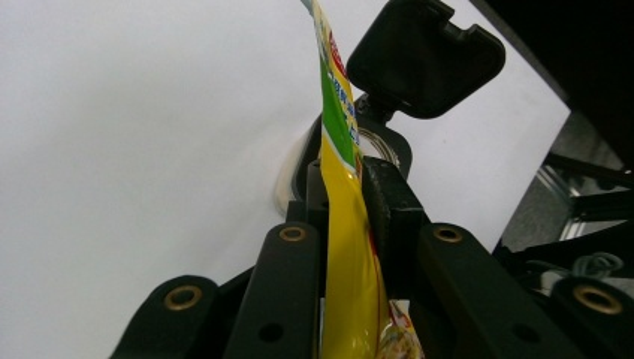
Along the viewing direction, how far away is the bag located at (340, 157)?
10.1 cm
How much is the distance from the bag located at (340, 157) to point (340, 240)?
2.8 cm
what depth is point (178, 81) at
26.9 cm
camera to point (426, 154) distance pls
33.4 cm
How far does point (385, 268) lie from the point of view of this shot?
8.4 cm
